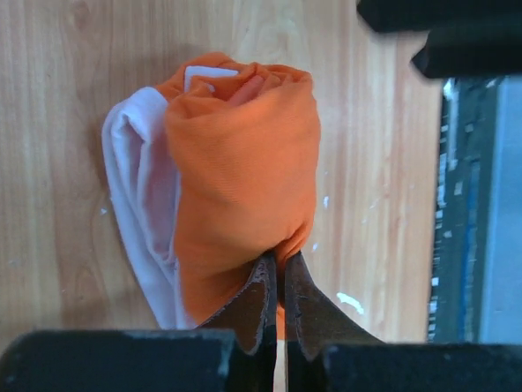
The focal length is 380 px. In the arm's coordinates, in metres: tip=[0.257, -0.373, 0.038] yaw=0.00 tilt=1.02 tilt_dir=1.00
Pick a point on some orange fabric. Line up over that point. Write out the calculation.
Orange fabric: at (242, 127)
Spot straight below the gripper: (233, 248)
Error right in the image ≈ -0.035 m (measured parallel to the ground, though from here the point appears right of the landing spot)
Error up in the image ≈ 0.046 m
Image right, in the arm's axes = (cos(yaw), sin(yaw)) = (cos(0.00), sin(0.00)) = (1.000, 0.000)
Image up, in the arm's axes = (-sin(yaw), cos(yaw)) = (0.000, 1.000)
Move = error right × image right + error up × image up = -0.035 × (1.000, 0.000) + 0.046 × (0.000, 1.000) = (-0.035, 0.046) m
Goal = tip + move = (0.257, -0.373) + (-0.035, 0.046) = (0.222, -0.327) m
Length of the move = √((-0.035)² + 0.046²) = 0.058 m
Lined up already (within 0.02 m)? 0.058 ≥ 0.02, so no
